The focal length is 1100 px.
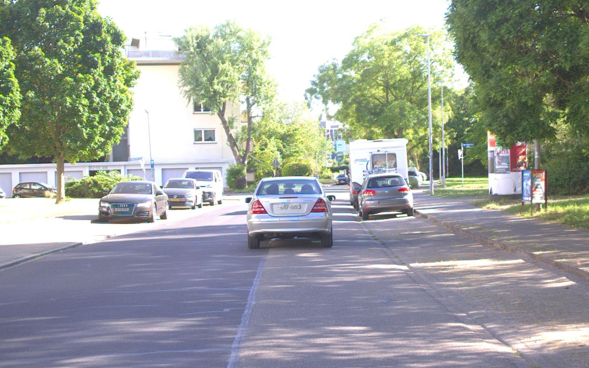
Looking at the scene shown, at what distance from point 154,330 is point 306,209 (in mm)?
9977

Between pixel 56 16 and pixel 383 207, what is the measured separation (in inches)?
823

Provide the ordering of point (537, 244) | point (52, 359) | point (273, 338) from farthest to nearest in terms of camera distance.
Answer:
1. point (537, 244)
2. point (273, 338)
3. point (52, 359)

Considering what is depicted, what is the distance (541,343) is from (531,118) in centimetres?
1348

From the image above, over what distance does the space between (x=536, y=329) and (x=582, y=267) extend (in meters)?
4.98

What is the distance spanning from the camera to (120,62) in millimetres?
52325

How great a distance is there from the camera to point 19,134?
2067 inches

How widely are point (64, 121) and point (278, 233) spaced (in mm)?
38795

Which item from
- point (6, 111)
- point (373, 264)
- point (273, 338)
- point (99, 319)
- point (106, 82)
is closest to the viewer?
point (273, 338)

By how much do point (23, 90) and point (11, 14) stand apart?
143 inches

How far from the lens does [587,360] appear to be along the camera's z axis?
910cm

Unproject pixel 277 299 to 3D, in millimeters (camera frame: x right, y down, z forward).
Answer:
(-209, 1396, 13479)

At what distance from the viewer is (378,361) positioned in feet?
29.9

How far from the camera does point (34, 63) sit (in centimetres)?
5092

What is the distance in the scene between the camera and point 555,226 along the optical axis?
25190 mm

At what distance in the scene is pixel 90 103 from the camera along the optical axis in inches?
1966

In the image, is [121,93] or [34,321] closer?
[34,321]

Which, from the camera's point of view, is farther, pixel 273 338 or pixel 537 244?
pixel 537 244

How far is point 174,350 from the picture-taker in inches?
383

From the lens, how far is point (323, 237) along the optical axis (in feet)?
70.5

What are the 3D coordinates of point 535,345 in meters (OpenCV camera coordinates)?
(2.15, 1.43, 9.88)

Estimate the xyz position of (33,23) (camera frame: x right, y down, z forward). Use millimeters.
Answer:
(-11976, -7317, 50615)
